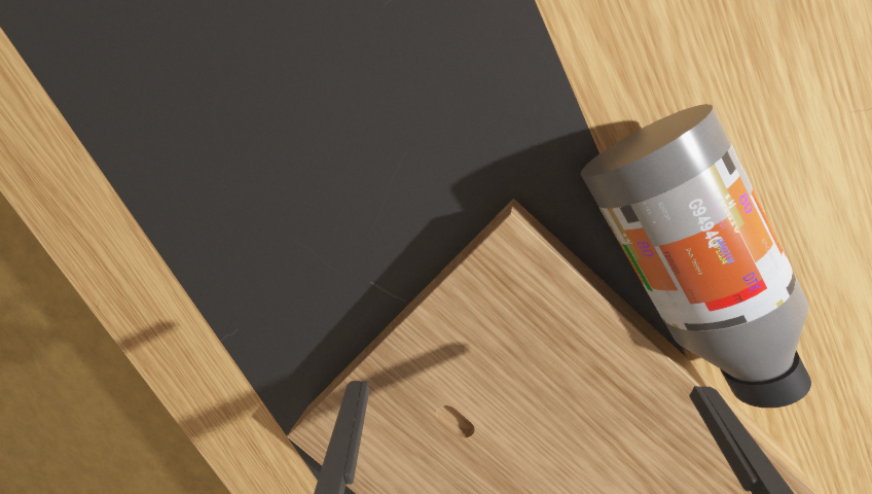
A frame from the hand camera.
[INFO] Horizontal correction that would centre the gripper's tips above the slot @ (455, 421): 3 inches
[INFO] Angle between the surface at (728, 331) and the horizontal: 18°
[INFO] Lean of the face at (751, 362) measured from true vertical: 60°
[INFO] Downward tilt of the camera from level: 67°
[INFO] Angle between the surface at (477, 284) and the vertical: 90°
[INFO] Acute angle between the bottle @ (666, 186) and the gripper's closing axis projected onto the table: 56°
